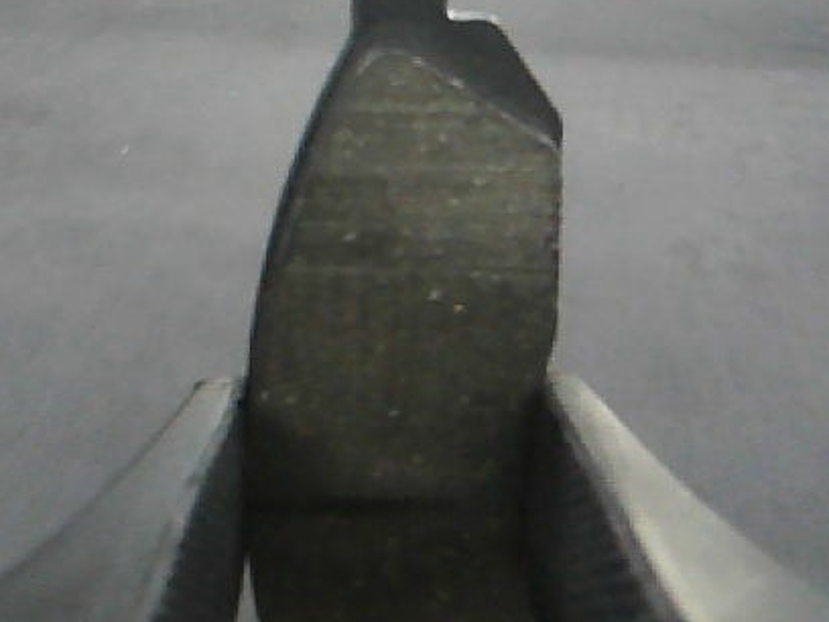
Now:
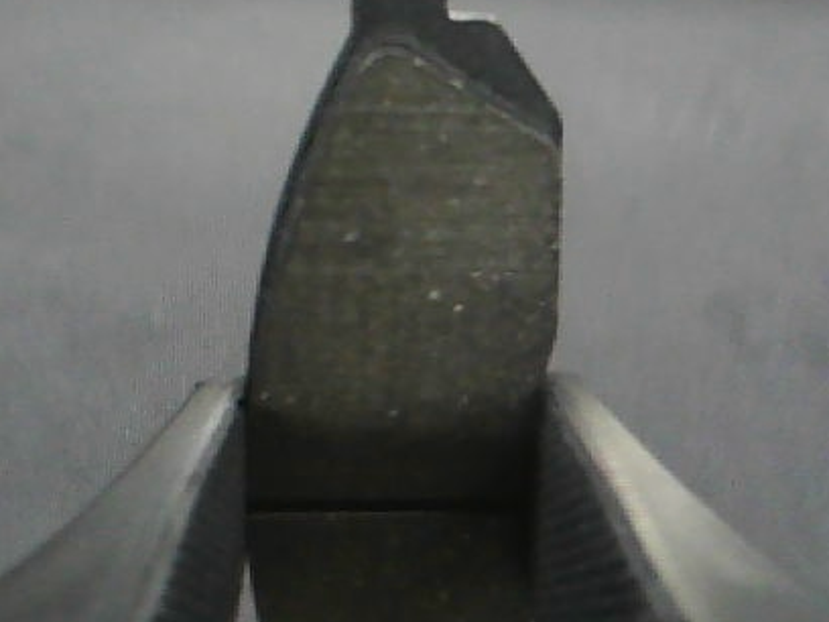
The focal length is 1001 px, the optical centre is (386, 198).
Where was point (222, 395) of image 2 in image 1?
on the gripper
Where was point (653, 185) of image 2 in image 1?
[634, 171]
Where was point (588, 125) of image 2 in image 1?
[586, 131]
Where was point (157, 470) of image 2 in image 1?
on the gripper
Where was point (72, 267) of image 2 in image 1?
[197, 210]
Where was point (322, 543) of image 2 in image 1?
moved
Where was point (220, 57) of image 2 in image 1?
[297, 82]
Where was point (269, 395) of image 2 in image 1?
on the gripper
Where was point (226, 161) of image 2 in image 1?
hidden
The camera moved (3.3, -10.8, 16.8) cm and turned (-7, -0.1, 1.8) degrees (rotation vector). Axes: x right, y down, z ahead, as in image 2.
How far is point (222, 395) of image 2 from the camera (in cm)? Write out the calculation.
Same point in image 1: it moves with the camera, so can't triangulate
Depth by eye: about 12.1 cm
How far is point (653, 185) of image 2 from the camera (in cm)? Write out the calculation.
Same point in image 1: (634, 171)
Lens distortion: small
Without the rotation = (634, 171) rotated by (7, 0.1, -1.8) degrees = (636, 40)
Disparity in y = 40 - 185 = -145 px
Pixels from centre = 40 - 198 = -158 px
Depth = (focal length * move down - pixels from centre * move ahead) / disparity = (1001 * (-10.8) - (-158) * 16.8) / (-145) = (-10810.8 - (-2654.4)) / (-145) = -8156.4 / (-145) = 56.3 cm
